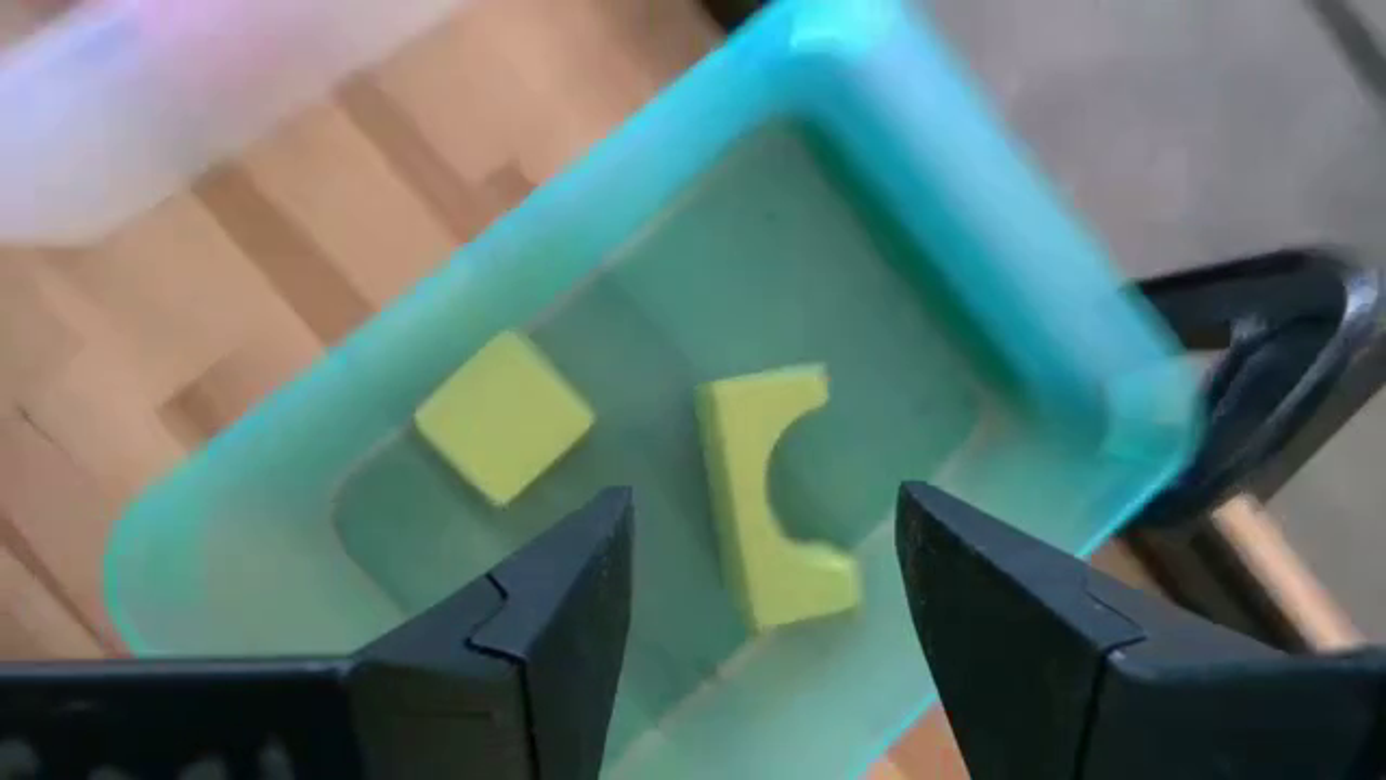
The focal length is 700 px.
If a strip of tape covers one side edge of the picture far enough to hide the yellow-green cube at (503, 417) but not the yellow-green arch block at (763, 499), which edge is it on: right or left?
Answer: left
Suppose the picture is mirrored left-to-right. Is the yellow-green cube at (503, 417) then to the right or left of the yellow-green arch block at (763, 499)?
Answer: right
